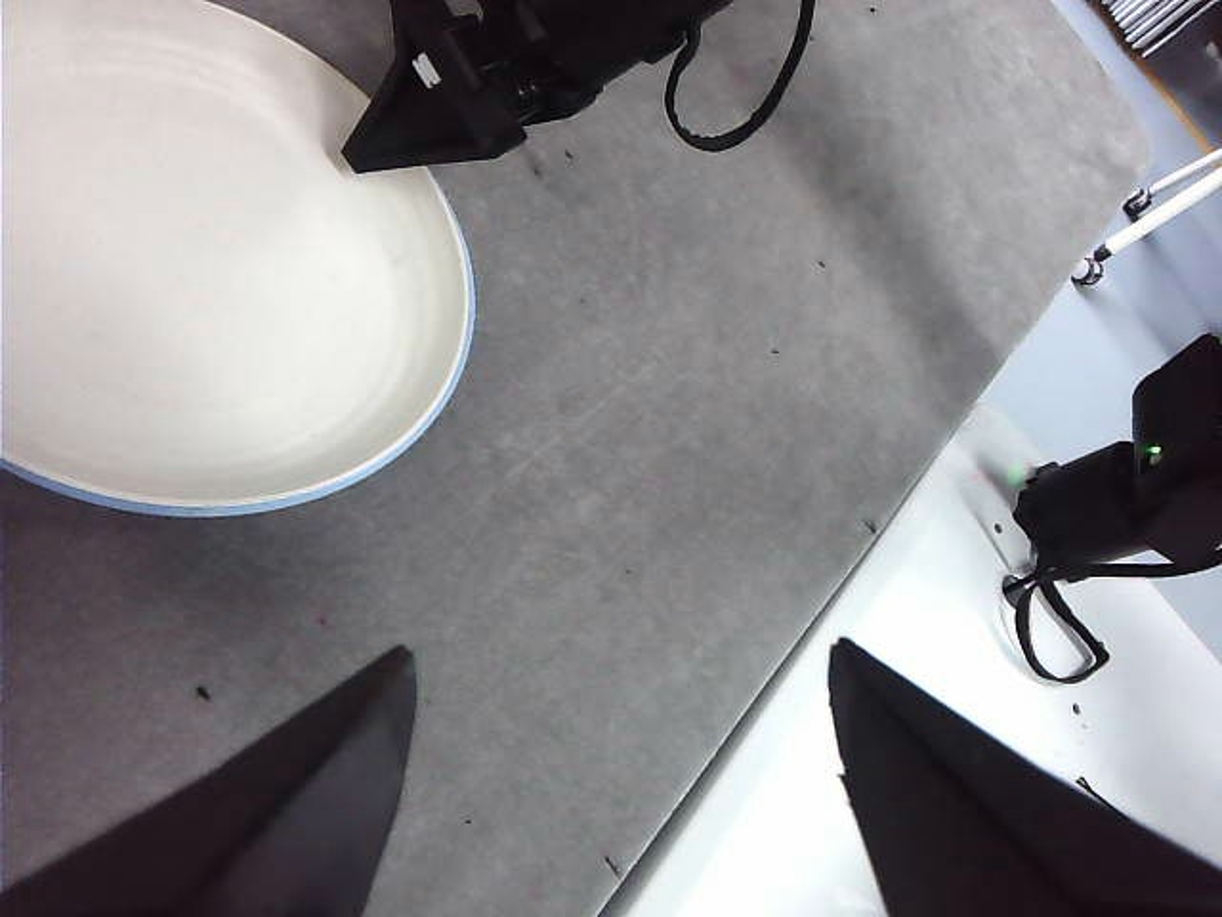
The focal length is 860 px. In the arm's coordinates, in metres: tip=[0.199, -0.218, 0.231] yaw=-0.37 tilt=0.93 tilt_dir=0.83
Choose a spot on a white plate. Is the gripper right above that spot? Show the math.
White plate: pixel (193, 287)
Going straight down, the gripper lands at: (358, 814)
Offset right in the picture ≈ -0.086 m
Offset up in the picture ≈ 0.165 m
Picture right, in the arm's axes = (cos(yaw), sin(yaw)) = (cos(-0.37), sin(-0.37)) = (0.932, -0.362)
Picture up, in the arm's axes = (-sin(yaw), cos(yaw)) = (0.362, 0.932)
Move = offset right × picture right + offset up × picture up = -0.086 × (0.932, -0.362) + 0.165 × (0.362, 0.932) = (-0.020, 0.185) m
New position = tip + move = (0.199, -0.218) + (-0.020, 0.185) = (0.179, -0.033) m
Length of the move = √((-0.020)² + 0.185²) = 0.186 m
Lined up (within 0.02 m)? 0.186 ≥ 0.02, so no
